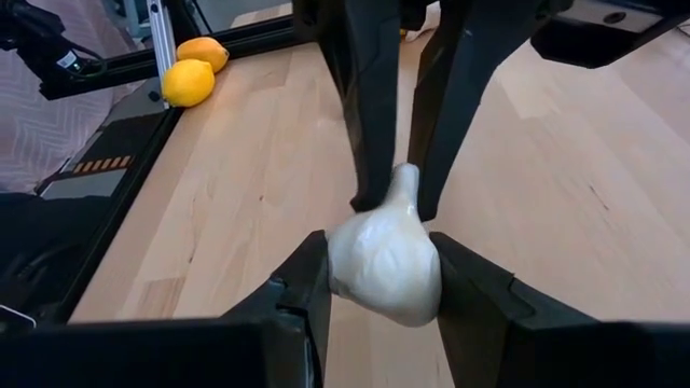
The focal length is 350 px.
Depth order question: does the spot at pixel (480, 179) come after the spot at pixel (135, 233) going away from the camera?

no

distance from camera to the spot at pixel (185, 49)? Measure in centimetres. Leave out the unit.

46.5

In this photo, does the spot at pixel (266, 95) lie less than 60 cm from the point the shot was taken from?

yes

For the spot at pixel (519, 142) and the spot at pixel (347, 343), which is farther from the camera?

spot at pixel (519, 142)

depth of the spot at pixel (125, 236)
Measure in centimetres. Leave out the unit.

30.9

